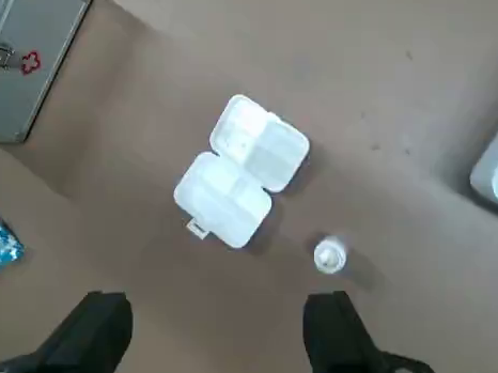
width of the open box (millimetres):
98
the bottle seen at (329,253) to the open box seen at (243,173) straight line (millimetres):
135
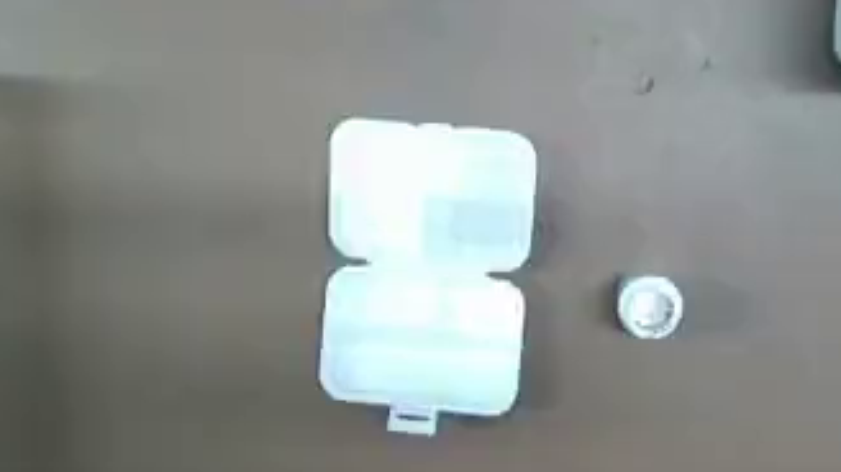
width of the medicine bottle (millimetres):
35
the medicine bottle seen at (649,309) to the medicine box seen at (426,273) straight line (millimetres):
123
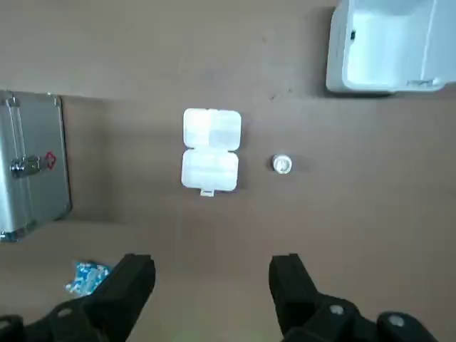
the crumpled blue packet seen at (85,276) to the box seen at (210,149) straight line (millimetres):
404
